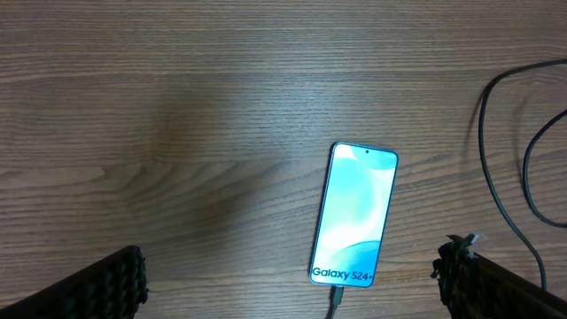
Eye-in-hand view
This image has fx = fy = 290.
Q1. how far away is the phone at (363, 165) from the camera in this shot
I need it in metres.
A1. 0.310 metres

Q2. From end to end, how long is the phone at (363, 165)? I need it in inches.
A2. 6.2 inches

